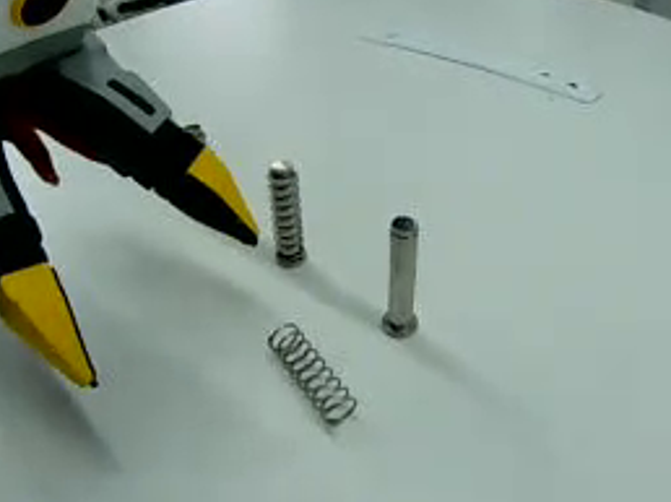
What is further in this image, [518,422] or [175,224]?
[175,224]

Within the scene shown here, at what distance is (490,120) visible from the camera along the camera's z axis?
1.457 feet

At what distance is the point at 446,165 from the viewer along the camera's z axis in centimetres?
38.5

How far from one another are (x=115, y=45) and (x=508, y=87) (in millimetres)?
553

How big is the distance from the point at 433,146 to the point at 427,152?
0.036 ft

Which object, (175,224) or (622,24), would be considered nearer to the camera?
(175,224)

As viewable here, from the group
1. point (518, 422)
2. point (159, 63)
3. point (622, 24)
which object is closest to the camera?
point (518, 422)

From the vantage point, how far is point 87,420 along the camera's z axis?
0.221 m

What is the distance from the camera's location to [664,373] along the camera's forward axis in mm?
227

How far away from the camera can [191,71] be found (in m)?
0.582

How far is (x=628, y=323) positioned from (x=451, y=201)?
13.9 cm

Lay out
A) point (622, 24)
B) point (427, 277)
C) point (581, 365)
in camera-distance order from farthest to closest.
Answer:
point (622, 24) → point (427, 277) → point (581, 365)

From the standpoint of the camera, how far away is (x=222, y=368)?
0.804 ft

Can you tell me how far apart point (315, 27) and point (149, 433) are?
0.612m

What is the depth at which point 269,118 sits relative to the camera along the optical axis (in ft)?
1.508

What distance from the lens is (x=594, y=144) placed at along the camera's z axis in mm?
409

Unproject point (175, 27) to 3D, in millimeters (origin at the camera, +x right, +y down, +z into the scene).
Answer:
(-240, -345, 763)

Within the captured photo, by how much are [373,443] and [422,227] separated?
151mm

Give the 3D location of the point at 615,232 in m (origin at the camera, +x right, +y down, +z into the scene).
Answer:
(0.177, -0.014, 0.316)

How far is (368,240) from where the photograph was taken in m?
0.317

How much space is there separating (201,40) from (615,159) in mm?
539

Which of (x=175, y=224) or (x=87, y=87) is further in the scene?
(x=175, y=224)

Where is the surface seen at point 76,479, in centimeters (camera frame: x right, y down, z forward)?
(-10.8, 9.5, 19.6)
